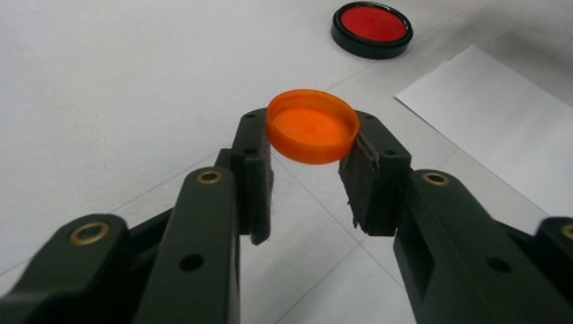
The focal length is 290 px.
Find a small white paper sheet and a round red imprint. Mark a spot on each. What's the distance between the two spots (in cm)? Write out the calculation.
Small white paper sheet: pixel (506, 122), depth ~ 21.0 cm
Round red imprint: pixel (370, 23), depth ~ 25.0 cm
Difference across the image ~ 12.5 cm
Depth difference = 25.0 - 21.0 = 4.0 cm
Total distance = sqrt(difference across the image**2 + depth difference**2) = sqrt(12.5**2 + 4.0**2) = 13.1 cm
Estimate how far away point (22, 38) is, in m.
0.218
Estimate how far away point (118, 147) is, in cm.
17.2
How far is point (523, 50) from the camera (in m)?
0.266
